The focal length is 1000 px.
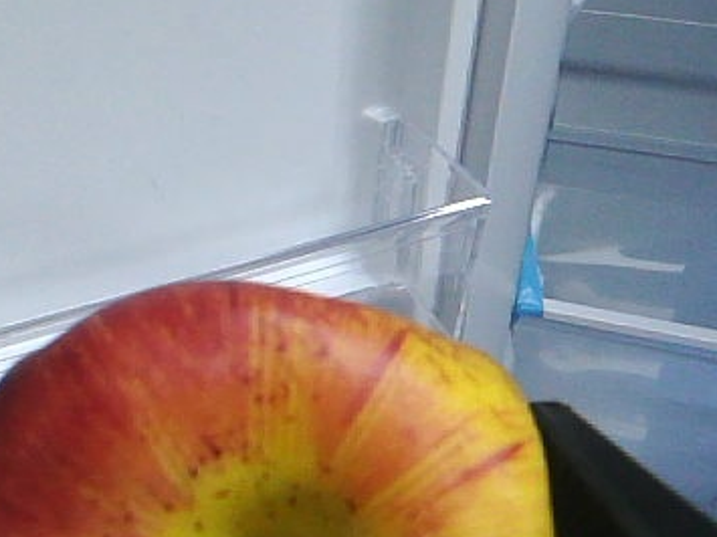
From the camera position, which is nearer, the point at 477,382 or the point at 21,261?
the point at 477,382

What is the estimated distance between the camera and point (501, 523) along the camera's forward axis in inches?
3.56

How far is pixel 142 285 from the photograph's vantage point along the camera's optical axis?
1.485 feet

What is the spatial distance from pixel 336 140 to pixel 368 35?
56 millimetres

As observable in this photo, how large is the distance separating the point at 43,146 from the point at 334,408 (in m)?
0.35

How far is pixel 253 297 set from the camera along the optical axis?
100 millimetres

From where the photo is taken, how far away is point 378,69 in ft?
1.61

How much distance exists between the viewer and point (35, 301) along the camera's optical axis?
1.483 feet

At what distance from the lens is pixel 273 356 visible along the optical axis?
0.10m

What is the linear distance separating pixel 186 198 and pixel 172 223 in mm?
14

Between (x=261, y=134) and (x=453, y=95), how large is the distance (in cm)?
9.9

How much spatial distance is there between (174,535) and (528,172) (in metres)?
0.50

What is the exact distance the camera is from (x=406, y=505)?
0.09 m

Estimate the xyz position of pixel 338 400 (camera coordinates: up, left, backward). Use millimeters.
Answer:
(-12, 2, -95)

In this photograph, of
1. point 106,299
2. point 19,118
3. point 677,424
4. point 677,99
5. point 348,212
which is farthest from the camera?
point 677,424

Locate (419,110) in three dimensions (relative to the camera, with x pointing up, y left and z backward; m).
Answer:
(0.080, -0.030, -0.505)

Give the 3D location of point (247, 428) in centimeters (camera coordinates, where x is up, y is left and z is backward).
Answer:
(-1.5, 1.0, -9.3)

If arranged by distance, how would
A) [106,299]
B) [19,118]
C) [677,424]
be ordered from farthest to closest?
[677,424] > [106,299] > [19,118]

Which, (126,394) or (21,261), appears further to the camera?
(21,261)

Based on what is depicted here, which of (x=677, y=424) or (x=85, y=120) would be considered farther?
(x=677, y=424)

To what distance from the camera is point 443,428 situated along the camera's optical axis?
3.63 inches

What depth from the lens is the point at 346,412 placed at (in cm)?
9.3
